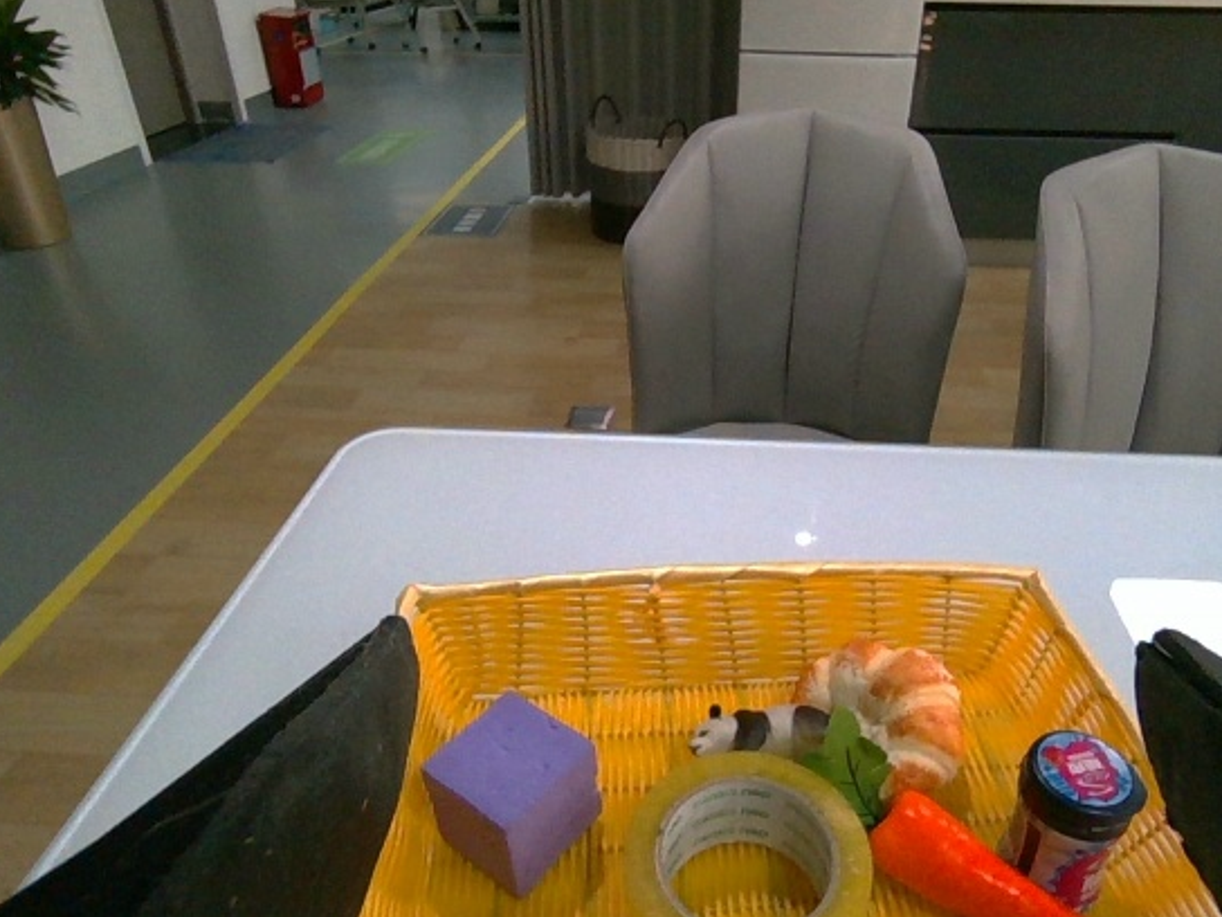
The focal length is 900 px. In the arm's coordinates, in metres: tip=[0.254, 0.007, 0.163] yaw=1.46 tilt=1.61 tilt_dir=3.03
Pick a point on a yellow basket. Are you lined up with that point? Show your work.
Yellow basket: at (710, 601)
Going straight down, the gripper lands: below the image
Offset right in the image: about 0.011 m
Offset up in the image: about 0.349 m
Image right, in the arm's axes = (cos(yaw), sin(yaw)) = (cos(1.46), sin(1.46)) = (0.111, 0.994)
Image up, in the arm's axes = (-sin(yaw), cos(yaw)) = (-0.994, 0.111)
Move = offset right * image right + offset up * image up = 0.011 * (0.111, 0.994) + 0.349 * (-0.994, 0.111) = (-0.346, 0.050) m
New position = tip + move = (0.254, 0.007) + (-0.346, 0.050) = (-0.092, 0.057) m
Length of the move = sqrt((-0.346)^2 + 0.050^2) = 0.350 m
Lined up (within 0.02 m)? 0.350 >= 0.02, so no
